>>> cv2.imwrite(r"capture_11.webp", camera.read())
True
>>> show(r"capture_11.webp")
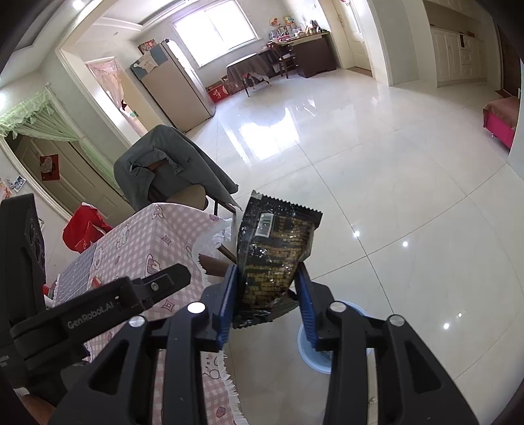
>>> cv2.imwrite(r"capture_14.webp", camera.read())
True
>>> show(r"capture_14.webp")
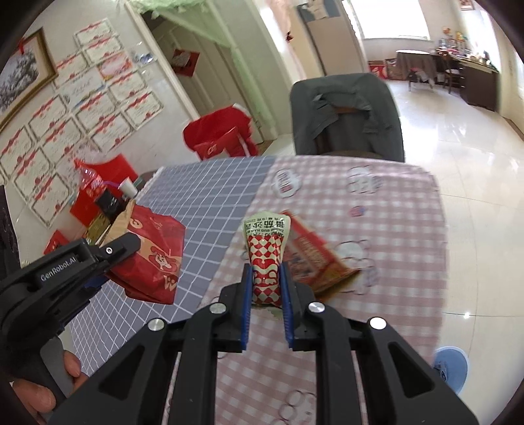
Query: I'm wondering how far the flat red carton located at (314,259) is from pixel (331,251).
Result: 0.025 metres
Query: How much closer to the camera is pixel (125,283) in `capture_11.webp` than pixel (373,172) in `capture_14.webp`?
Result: 0.260 metres
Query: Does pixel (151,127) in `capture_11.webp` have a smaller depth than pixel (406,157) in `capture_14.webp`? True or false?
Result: false
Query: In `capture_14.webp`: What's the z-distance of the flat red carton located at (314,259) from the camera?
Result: 0.260 metres
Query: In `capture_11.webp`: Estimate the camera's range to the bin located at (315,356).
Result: 0.567 metres
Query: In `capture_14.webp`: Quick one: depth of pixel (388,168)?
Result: 0.324 metres
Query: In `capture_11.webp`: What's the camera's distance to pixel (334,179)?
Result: 1.224 metres
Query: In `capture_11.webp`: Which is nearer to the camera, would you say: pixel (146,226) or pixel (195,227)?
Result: pixel (146,226)
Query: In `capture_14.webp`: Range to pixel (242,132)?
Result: 0.920 metres
